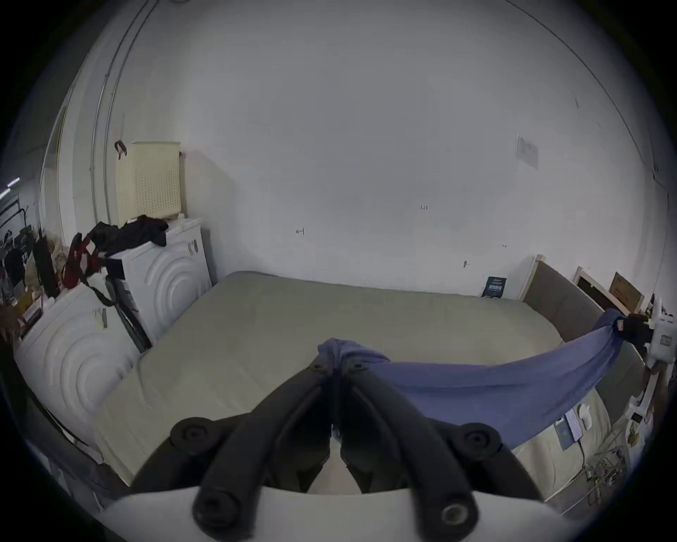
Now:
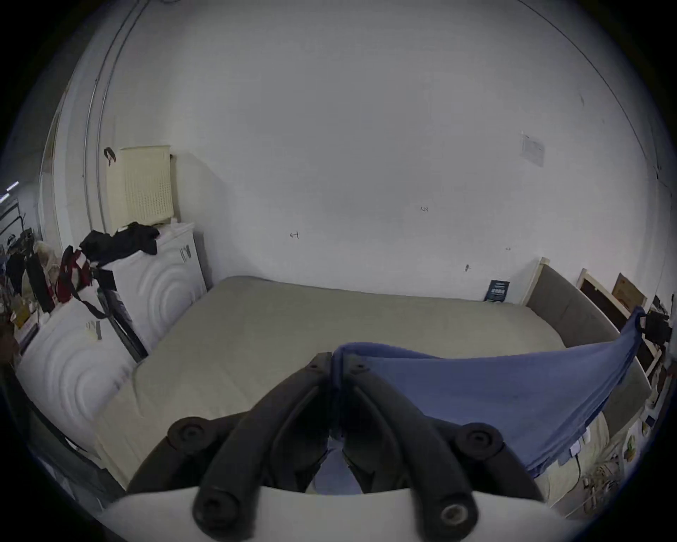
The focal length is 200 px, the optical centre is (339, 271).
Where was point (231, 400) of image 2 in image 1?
[240, 386]
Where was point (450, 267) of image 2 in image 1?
[448, 264]
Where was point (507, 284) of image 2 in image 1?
[504, 280]
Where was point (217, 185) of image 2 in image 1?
[225, 183]
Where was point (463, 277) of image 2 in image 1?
[461, 274]
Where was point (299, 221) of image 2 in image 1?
[305, 218]
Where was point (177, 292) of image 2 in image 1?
[183, 285]
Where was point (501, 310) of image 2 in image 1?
[498, 306]
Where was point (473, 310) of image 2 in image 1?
[471, 305]
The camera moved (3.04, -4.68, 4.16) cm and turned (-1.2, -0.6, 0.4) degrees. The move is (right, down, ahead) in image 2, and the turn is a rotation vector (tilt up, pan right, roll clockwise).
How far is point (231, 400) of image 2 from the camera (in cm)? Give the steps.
In image 1: (240, 386)
Lens distortion: too large to triangulate
Depth by eye: about 45.8 cm
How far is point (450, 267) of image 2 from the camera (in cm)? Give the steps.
In image 1: (448, 264)
Lens distortion: too large to triangulate
Depth by eye: about 100.5 cm
